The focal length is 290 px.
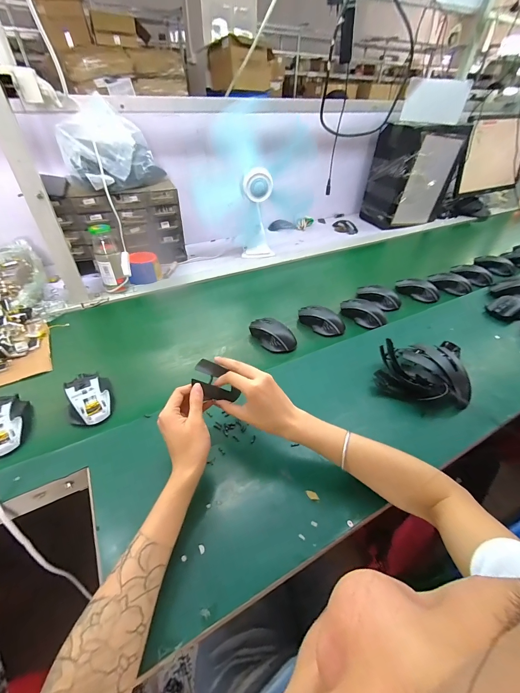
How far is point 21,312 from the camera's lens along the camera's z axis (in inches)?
26.05

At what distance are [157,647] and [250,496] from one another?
174mm

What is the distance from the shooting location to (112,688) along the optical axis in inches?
10.07

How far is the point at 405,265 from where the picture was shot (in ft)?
4.72

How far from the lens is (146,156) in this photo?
0.76m

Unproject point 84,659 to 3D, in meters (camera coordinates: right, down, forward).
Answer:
(-0.154, 0.276, 0.256)

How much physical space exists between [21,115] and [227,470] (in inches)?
36.61

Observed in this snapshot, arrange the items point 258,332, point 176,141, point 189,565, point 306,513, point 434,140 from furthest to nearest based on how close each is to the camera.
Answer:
1. point 434,140
2. point 176,141
3. point 258,332
4. point 306,513
5. point 189,565

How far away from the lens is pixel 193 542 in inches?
14.41

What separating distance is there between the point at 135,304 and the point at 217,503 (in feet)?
2.07

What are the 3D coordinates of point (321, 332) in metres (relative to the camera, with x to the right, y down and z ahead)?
(0.146, -0.033, 0.695)

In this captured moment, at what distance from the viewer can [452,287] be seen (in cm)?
83.3

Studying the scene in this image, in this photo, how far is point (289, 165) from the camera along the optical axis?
1032 mm

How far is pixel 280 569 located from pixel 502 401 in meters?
0.48

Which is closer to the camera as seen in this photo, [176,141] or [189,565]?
[189,565]

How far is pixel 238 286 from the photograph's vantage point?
93.7cm

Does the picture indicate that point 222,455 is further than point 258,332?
No

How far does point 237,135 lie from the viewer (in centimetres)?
87.6

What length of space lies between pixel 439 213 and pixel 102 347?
1.55 meters

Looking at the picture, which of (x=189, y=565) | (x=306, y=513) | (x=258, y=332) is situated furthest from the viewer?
(x=258, y=332)

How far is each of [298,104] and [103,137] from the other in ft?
1.66

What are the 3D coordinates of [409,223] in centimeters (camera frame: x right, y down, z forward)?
(69.7, -57.0, 135.1)

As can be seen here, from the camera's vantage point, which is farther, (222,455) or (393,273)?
(393,273)
